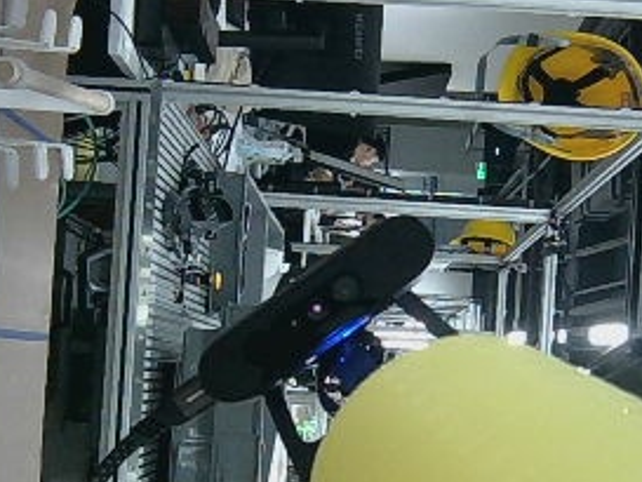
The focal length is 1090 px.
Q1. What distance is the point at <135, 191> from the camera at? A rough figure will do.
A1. The depth is 194 centimeters.

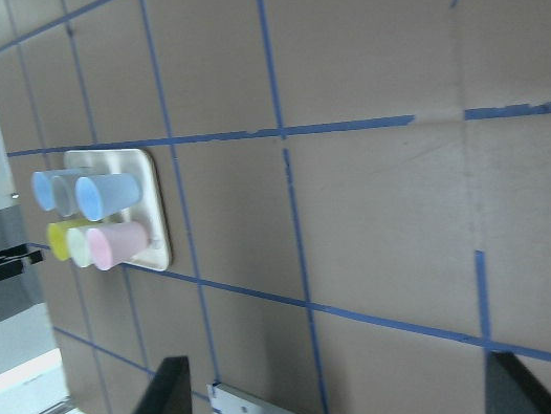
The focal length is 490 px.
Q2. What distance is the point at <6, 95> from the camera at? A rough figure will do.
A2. The depth is 117 centimeters.

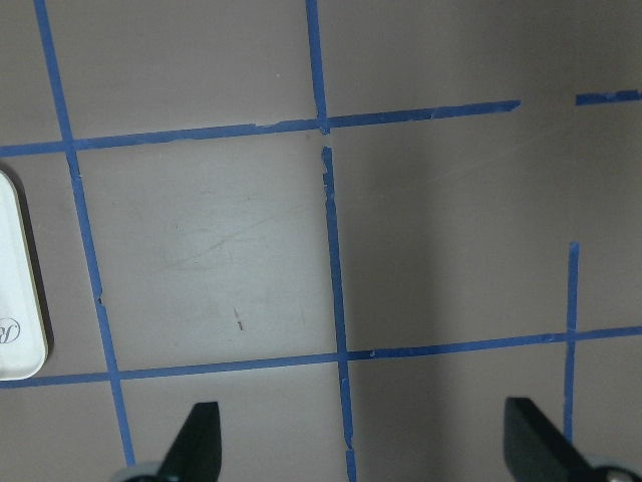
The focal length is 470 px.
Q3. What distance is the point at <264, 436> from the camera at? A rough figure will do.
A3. The depth is 51 centimeters.

